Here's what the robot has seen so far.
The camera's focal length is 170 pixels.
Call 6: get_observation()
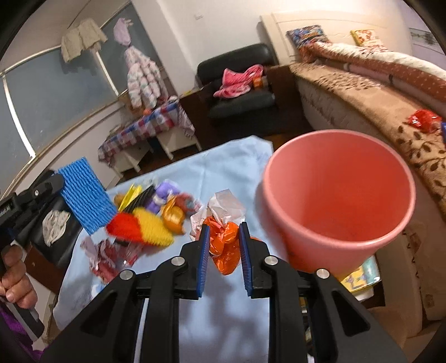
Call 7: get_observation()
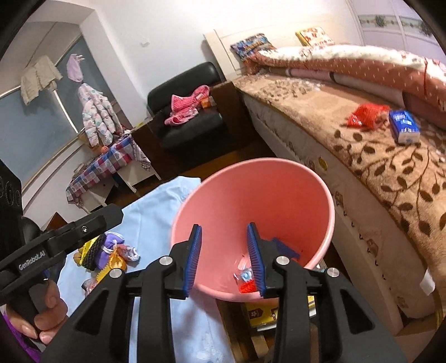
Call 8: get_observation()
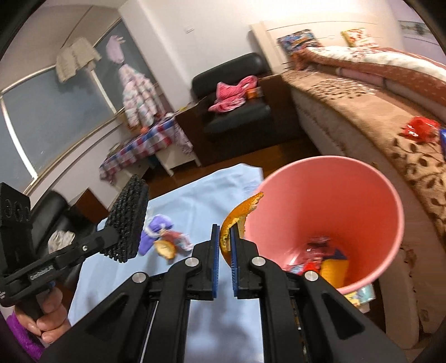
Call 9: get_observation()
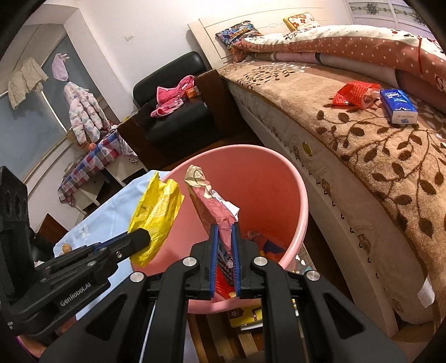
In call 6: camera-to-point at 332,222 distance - 34 centimeters
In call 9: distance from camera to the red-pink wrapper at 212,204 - 13 centimeters
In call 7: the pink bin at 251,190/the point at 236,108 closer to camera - The pink bin at 251,190
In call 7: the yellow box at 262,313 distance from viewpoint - 29 centimeters
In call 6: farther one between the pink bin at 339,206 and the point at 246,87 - The point at 246,87
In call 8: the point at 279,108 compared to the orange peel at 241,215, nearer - The orange peel at 241,215
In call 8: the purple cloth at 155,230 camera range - 33 centimeters
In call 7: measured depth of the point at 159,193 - 38 centimeters
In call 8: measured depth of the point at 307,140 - 121 centimeters
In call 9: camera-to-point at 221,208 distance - 13 centimeters
